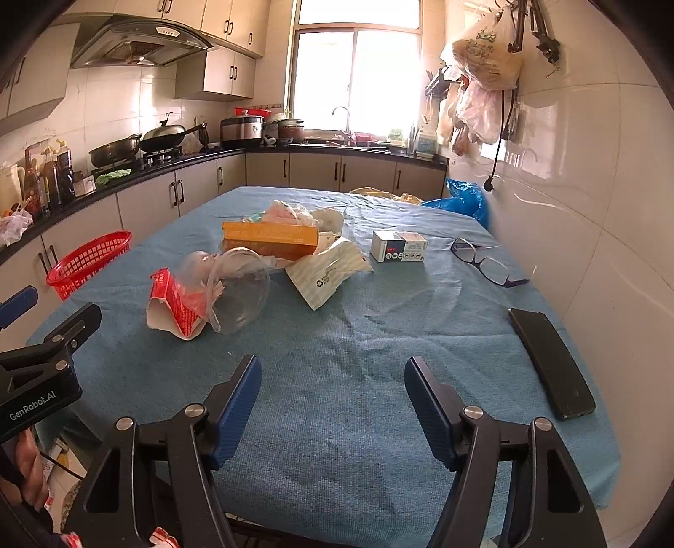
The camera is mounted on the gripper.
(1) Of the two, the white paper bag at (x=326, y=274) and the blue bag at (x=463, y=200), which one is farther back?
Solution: blue bag
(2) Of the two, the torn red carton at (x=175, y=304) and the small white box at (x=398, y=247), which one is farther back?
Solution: small white box
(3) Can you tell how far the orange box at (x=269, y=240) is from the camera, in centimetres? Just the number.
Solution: 25.7
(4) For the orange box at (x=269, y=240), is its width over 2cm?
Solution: yes
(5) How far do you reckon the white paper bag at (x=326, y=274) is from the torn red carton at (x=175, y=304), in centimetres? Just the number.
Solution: 15.2
